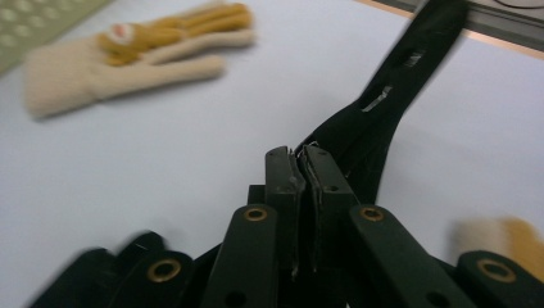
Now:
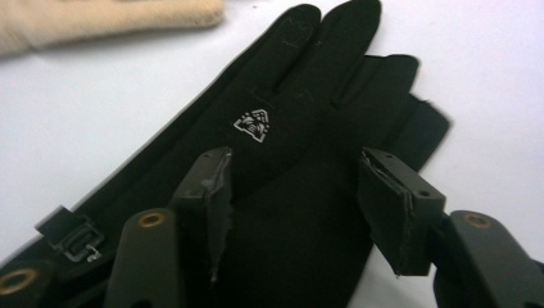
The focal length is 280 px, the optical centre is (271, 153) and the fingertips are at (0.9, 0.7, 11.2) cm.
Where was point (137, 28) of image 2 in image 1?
[168, 82]
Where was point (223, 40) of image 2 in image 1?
[225, 85]
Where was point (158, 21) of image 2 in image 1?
[181, 76]
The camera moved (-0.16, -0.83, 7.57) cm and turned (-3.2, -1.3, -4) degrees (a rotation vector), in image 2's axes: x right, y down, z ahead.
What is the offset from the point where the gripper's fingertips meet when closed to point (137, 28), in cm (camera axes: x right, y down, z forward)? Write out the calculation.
Match in image 1: (168, 82)
Lens distortion: small
Without the rotation = (168, 82) rotated by (3.2, 1.3, 4) degrees = (179, 59)
Parallax in x = 179 − 137 = 42 px
Pixels from centre = 179 − 271 = -92 px
Depth = (focal length × move right − pixels from centre × move ahead) / parallax = (280 × (-0.16) − (-92) × 7.57) / 42 = (-44.8 − (-696.44)) / 42 = 651.64 / 42 = 15.5 cm
Right of the camera = (x − centre x) × depth / focal length = (137 − 271) × 15.5 / 280 = -7.4 cm
Down from the camera = (y − centre y) × depth / focal length = (28 − 153) × 15.5 / 280 = -6.9 cm
From the fingertips = (right, down, depth) − fingertips = (-7.4, -6.9, 15.5) − (0.9, 0.7, 11.2) = (-8.3, -7.6, 4.3) cm
Would closing now pinch that exact spot? no
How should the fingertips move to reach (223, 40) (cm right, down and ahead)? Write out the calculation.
Match in image 1: (225, 85)
Lens distortion: small
Without the rotation = (225, 85) rotated by (3.2, 1.3, 4) degrees = (236, 66)
Parallax in y = 66 − 40 = 26 px
Pixels from centre = 66 − 153 = -87 px
Depth = (focal length × move down − pixels from centre × move ahead) / parallax = (280 × (-0.83) − (-87) × 7.57) / 26 = (-232.4 − (-658.59)) / 26 = 426.19 / 26 = 16.4 cm
Right of the camera = (x − centre x) × depth / focal length = (223 − 271) × 16.4 / 280 = -2.8 cm
Down from the camera = (y − centre y) × depth / focal length = (40 − 153) × 16.4 / 280 = -6.6 cm
From the fingertips = (right, down, depth) − fingertips = (-2.8, -6.6, 16.4) − (0.9, 0.7, 11.2) = (-3.7, -7.3, 5.2) cm
Would closing now pinch that exact spot? no
